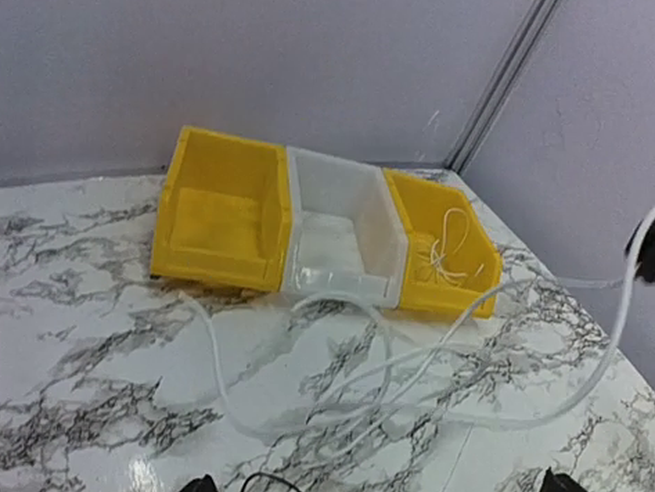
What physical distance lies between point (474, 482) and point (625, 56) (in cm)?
64.1

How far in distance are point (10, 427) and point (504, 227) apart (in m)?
0.723

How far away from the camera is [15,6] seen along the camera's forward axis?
35.2 centimetres

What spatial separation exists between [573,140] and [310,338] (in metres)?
0.546

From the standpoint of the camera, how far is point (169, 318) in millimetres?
399

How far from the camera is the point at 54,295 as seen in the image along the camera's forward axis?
14.63 inches

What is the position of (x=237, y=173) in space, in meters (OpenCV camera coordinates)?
(-0.105, -0.083, 0.534)

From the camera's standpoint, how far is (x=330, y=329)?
17.72 inches

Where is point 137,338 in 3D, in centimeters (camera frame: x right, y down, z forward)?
(-16.2, 7.7, 37.1)

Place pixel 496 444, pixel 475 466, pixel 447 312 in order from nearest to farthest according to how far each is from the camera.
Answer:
pixel 475 466 → pixel 496 444 → pixel 447 312

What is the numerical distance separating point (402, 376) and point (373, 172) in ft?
0.803

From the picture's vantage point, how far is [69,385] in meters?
0.317

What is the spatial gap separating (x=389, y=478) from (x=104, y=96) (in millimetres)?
485

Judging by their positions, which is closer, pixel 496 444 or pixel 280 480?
pixel 280 480

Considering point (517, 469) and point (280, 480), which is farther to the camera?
point (517, 469)

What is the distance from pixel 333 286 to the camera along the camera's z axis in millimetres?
443

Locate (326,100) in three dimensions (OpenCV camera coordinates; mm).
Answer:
(-4, -203, 635)

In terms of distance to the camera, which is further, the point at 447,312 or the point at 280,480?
the point at 447,312

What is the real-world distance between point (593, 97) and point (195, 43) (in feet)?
1.934

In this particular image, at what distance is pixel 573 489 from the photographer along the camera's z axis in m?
0.074

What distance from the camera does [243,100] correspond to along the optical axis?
572 mm

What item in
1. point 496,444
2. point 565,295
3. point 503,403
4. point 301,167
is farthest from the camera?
point 565,295

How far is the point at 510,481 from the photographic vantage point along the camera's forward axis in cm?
36.9
